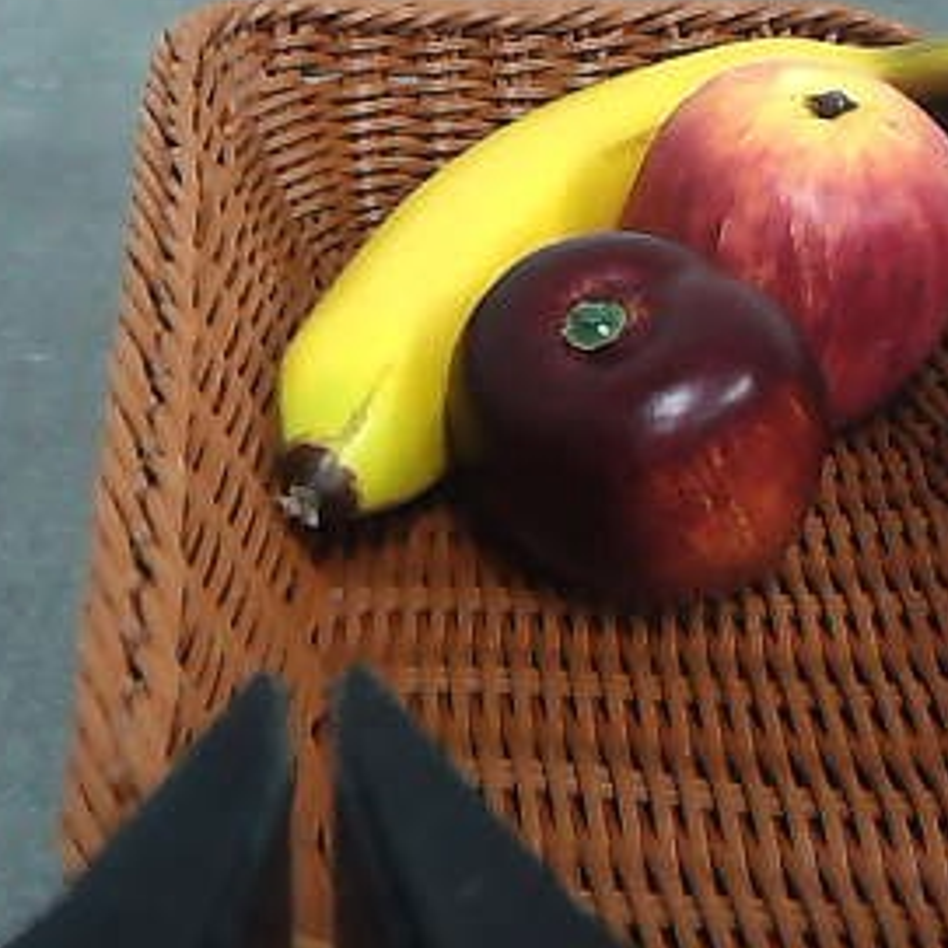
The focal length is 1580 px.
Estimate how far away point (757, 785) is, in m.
0.258
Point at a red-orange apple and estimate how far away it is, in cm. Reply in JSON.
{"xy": [813, 215], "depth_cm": 30.4}
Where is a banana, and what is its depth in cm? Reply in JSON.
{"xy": [446, 271], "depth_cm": 30.9}
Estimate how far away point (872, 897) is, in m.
0.241
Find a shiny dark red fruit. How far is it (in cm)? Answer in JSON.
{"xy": [638, 414], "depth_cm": 25.3}
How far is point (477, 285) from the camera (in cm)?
30.8
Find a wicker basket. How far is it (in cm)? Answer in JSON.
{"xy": [222, 550], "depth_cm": 24.4}
